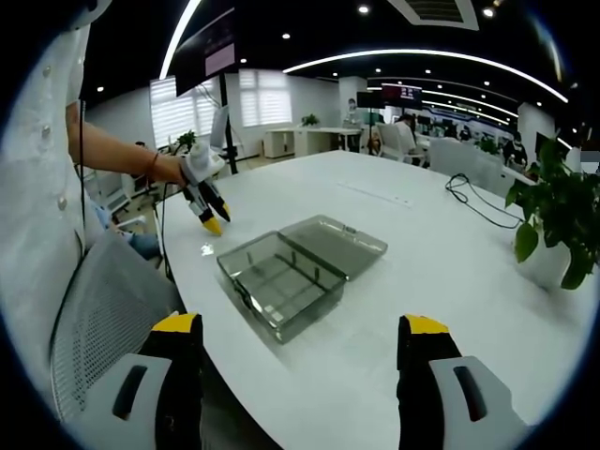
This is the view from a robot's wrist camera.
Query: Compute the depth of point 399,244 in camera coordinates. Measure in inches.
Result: 14.3
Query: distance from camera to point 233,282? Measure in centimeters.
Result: 24.4
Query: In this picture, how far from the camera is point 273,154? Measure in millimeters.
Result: 4720
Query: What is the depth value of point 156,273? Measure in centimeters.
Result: 26.9
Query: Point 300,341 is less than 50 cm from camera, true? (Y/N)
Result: Y.
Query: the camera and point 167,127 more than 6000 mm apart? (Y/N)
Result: N.
